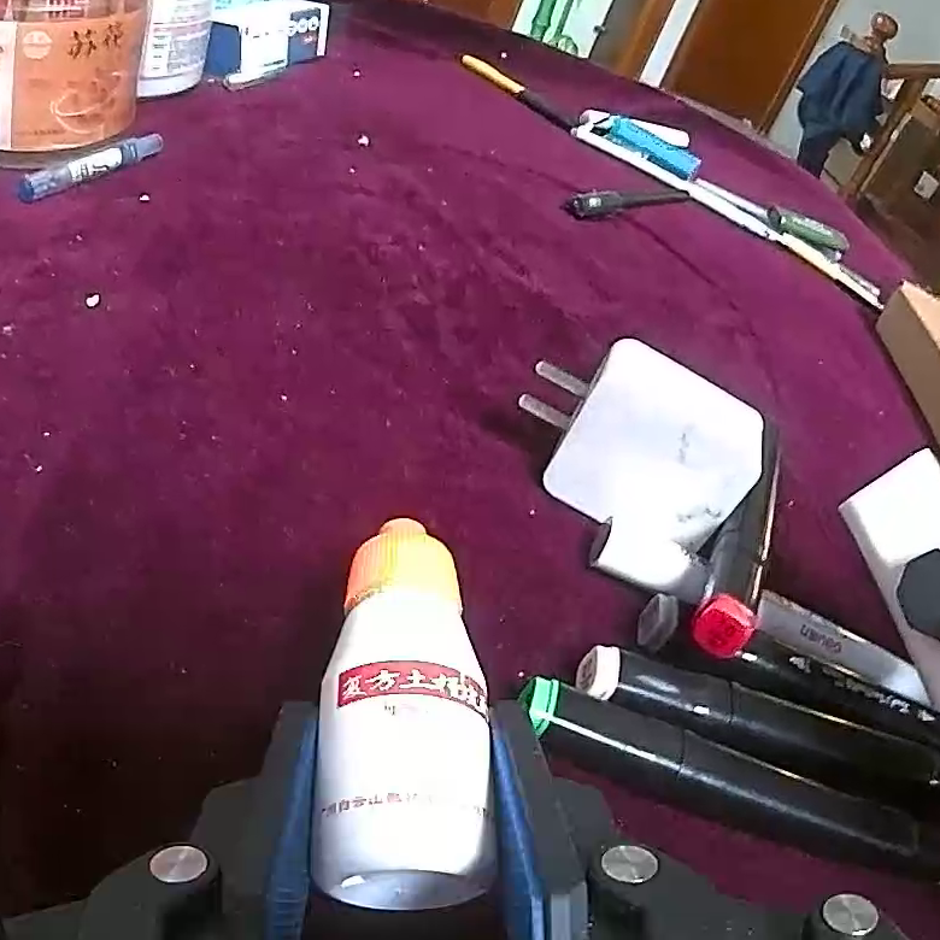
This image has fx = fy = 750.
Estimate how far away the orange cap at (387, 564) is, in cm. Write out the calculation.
True size ≈ 1.9 cm
Edges: (351, 565), (453, 563)
Size in the image = sqrt((453 - 351)^2 + (565 - 563)^2) = 102 px
Distance from the camera = focal length * true size / size in the image = 750 * 1.9 / 102 = 14.0 cm
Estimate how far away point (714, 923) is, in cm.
6.6
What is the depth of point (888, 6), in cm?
314.9
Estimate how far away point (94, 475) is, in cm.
16.7
